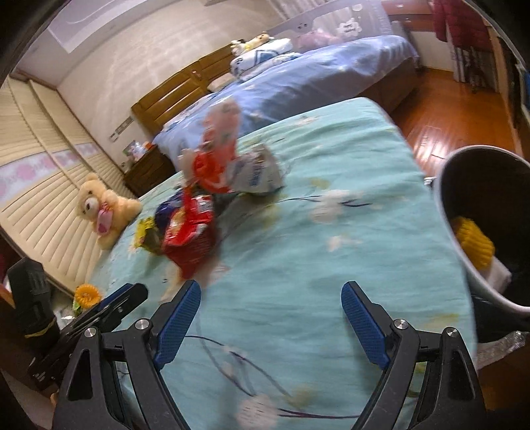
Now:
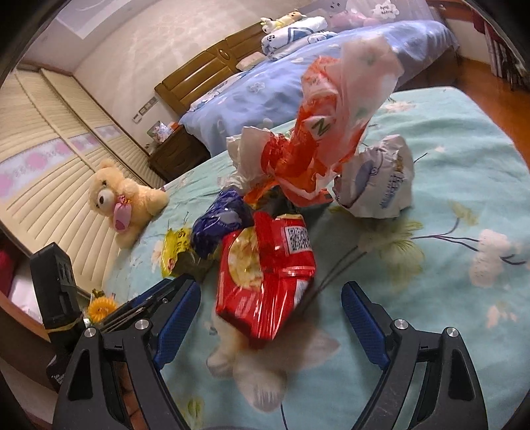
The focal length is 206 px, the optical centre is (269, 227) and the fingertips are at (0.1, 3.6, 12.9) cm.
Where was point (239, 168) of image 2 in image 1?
[181, 175]
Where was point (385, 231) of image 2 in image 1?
[266, 202]
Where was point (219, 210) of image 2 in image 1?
[170, 200]
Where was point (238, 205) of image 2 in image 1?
[182, 196]
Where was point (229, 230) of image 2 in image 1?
[174, 210]
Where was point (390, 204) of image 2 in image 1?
[258, 183]
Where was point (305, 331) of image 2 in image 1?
[212, 263]
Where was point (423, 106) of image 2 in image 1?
[325, 117]
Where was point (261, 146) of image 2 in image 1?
[192, 160]
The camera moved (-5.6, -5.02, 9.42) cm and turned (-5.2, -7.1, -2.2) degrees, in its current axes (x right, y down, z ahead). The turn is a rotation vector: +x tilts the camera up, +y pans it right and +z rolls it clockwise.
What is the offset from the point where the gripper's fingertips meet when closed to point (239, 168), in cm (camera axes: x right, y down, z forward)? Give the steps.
Same point in image 1: (181, 175)
Lens distortion: too large to triangulate
Depth by eye ≈ 15.7 cm
Right of the camera ≈ -2.4 cm
Down from the camera ≈ -4.7 cm
From the fingertips = (right, down, depth) - fingertips = (-2.4, -4.7, 15.7) - (0.1, 3.6, 12.9) = (-2.5, -8.3, 2.8) cm
Is that point where the fingertips would close? no
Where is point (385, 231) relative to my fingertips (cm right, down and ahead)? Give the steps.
Same point in image 1: (266, 202)
Lens distortion: too large to triangulate
Depth by eye ≈ 12.4 cm
Right of the camera ≈ 7.9 cm
Down from the camera ≈ 0.2 cm
From the fingertips = (right, down, depth) - fingertips = (7.9, 0.2, 12.4) - (0.1, 3.6, 12.9) = (7.8, -3.4, -0.5) cm
Is that point where the fingertips would close? no
